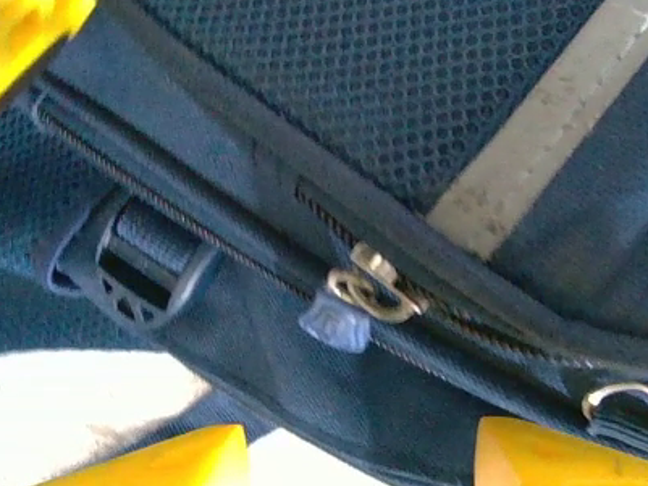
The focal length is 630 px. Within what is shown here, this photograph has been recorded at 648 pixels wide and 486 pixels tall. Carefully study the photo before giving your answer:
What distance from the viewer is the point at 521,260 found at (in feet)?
0.237

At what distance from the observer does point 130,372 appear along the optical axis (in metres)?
0.241

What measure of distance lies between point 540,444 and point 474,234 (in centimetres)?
3.0

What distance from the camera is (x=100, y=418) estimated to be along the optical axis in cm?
24.3

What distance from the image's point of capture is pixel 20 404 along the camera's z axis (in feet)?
0.823

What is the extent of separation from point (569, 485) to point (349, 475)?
16.0 centimetres

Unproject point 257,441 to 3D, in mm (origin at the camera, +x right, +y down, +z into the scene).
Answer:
(-23, 70, 229)

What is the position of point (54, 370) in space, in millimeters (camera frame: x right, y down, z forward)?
(-103, 49, 248)

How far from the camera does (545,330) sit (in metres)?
0.070

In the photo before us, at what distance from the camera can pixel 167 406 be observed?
0.237m

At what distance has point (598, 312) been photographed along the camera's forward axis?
0.070 metres

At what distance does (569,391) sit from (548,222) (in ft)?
0.113

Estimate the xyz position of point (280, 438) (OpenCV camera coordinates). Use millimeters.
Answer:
(-15, 69, 227)

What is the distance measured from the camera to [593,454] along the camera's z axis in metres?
0.077

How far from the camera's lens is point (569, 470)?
0.074 m
